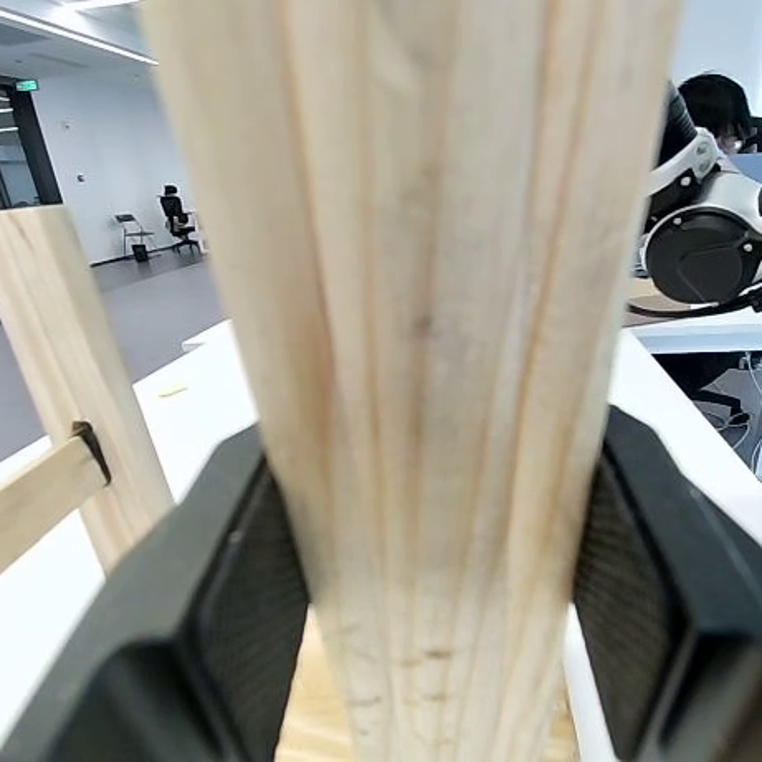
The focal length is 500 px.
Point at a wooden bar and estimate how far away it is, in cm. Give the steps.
Position in the image: (70, 361)
Edges: (31, 395), (121, 360)
Size in pixels = sqrt((121 - 31)^2 + (395 - 360)^2) = 97 px
Physical size: about 4.0 cm
Distance from the camera = focal length * physical size / size in pixels = 500 * 4.0 / 97 = 20.6 cm
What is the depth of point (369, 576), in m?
0.075
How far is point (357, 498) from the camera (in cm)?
6.8
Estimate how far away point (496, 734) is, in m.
0.094
